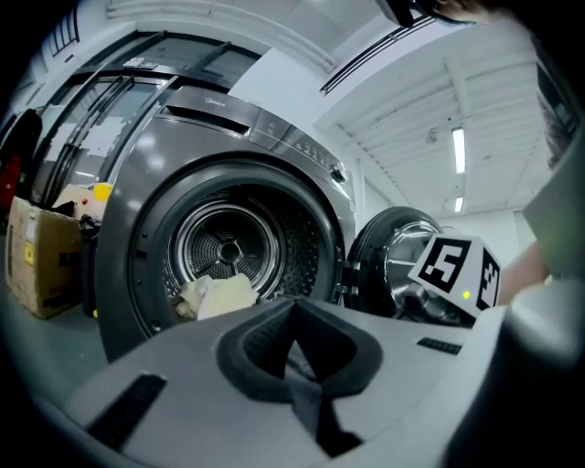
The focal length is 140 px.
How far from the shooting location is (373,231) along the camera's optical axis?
0.348 metres

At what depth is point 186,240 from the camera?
54.1 cm

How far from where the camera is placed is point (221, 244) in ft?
2.071

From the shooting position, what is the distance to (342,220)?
38.5 centimetres

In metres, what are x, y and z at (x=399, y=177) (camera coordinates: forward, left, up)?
(2.711, -2.588, 1.317)

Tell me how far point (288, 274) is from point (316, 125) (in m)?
2.068

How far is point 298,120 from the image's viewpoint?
1516 mm

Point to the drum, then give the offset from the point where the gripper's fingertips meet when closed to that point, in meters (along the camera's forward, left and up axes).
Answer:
[229, 247], offset (0.541, 0.318, -0.021)

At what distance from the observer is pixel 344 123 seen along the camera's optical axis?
5.851 feet

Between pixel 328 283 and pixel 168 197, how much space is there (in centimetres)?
40.6

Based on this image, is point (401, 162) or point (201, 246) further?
point (401, 162)

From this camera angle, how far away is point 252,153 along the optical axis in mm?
240

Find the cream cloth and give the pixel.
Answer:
[218, 293]

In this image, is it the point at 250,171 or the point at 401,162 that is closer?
the point at 250,171

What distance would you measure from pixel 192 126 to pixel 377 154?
308.2 centimetres

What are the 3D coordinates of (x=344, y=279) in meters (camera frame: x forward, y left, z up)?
(0.356, -0.142, -0.129)

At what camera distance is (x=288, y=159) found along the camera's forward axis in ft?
0.928

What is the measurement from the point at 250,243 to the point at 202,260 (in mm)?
257

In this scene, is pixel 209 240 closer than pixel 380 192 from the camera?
Yes
